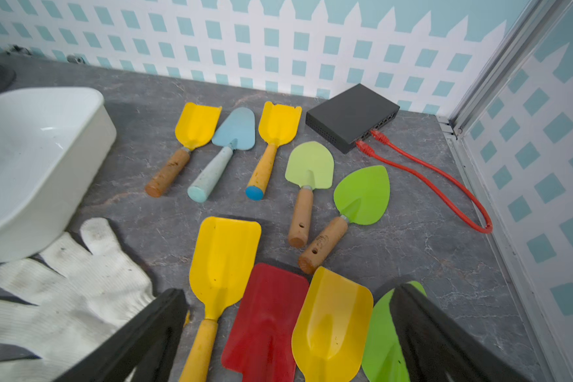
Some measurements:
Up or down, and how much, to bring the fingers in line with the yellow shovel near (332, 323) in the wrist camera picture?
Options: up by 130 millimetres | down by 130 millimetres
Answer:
down by 130 millimetres
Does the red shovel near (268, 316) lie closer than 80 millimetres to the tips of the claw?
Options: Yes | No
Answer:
No
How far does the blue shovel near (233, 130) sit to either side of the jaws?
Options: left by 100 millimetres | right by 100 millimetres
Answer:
left by 100 millimetres
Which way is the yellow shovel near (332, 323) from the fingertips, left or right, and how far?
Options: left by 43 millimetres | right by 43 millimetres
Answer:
right by 43 millimetres
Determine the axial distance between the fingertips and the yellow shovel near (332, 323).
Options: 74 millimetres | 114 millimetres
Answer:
74 millimetres
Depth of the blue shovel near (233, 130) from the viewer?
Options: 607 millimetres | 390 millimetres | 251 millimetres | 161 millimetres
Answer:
390 millimetres
